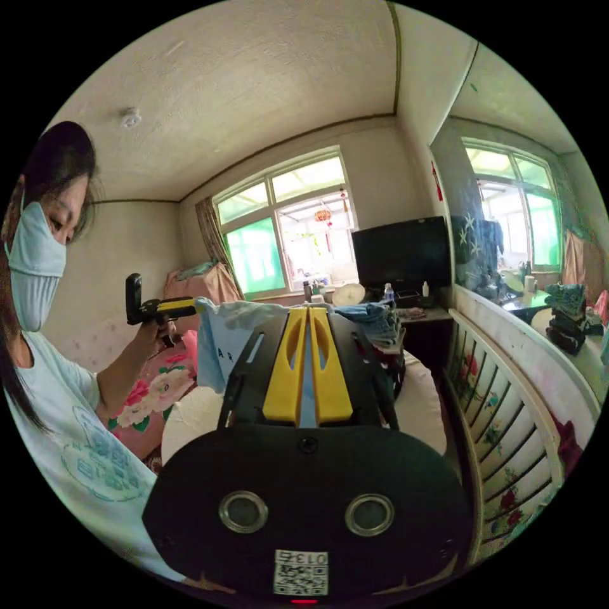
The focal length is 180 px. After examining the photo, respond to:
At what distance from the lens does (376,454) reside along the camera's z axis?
0.040 meters

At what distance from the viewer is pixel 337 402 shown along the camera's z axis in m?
0.062

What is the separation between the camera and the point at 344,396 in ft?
0.212

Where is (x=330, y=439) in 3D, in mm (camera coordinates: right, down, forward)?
(8, 40, 45)

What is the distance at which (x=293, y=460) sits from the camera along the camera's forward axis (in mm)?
40

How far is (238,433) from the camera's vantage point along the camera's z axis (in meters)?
0.046

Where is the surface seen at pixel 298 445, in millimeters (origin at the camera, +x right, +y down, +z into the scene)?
(-1, 41, 44)

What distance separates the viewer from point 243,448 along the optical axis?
0.043 metres

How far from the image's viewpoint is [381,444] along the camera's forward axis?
0.042 metres

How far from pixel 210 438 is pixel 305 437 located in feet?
0.101

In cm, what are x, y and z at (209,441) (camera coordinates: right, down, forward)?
(-3.0, 4.2, 4.3)

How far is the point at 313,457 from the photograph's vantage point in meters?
0.041

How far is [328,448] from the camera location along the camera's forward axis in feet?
0.141
